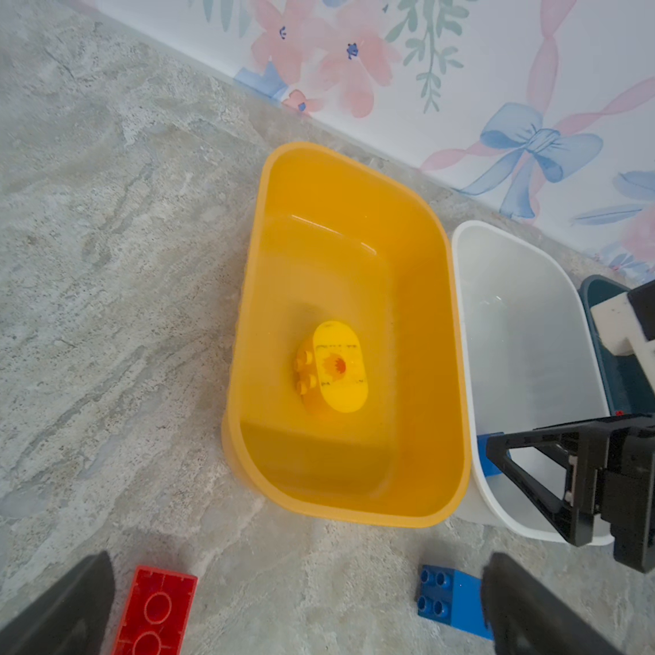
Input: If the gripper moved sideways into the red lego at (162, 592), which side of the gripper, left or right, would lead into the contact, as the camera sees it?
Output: Left
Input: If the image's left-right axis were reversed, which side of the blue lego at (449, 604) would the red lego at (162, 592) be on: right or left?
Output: Right
